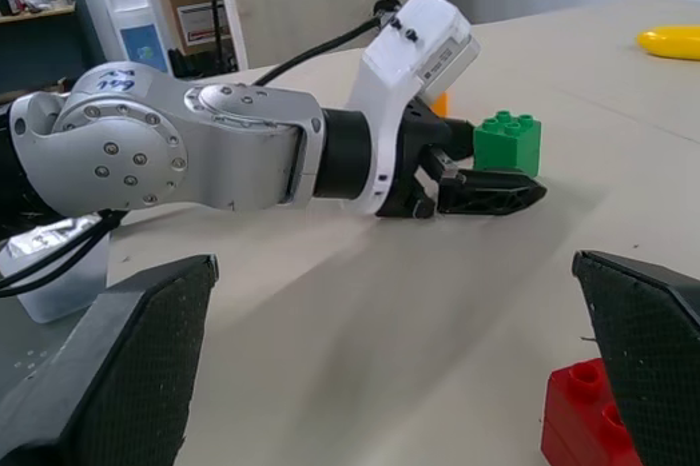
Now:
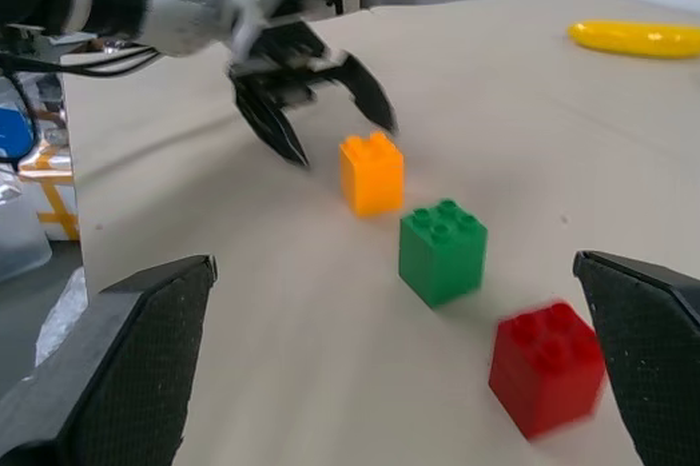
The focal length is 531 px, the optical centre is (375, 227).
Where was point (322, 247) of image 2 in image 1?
[358, 282]
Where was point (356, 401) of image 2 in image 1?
out of view
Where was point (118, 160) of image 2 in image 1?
hidden
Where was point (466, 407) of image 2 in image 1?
out of view
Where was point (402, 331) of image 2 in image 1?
[442, 381]
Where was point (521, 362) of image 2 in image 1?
[581, 430]
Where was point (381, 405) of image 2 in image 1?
out of view
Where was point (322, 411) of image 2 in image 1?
out of view
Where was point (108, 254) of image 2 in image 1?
hidden
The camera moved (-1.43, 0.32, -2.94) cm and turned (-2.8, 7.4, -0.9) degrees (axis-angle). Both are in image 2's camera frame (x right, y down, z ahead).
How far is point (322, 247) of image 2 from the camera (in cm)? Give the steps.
Match in image 1: (358, 282)
Lens distortion: small
With the camera's turn undone = (358, 282) rotated by (2.8, -7.4, 0.9) degrees = (288, 256)
Parallax in x = 288 - 322 = -34 px
Pixels from centre = 288 - 375 = -87 px
Depth = (focal length * move right - pixels from centre * move ahead) / parallax = (531 * (-1.43) - (-87) * (-2.94)) / (-34) = (-759.33 - 255.78) / (-34) = -1015.11 / (-34) = 29.9 cm
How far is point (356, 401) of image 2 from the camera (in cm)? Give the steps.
Match in image 1: out of view, so can't triangulate
Depth by eye ≈ 21.5 cm
